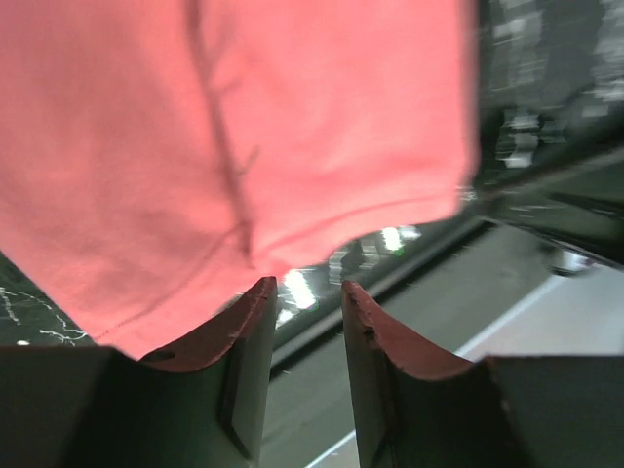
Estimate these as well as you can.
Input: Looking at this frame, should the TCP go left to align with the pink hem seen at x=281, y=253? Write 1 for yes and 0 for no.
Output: 1
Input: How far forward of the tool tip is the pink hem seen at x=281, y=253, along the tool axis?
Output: Roughly 42 mm
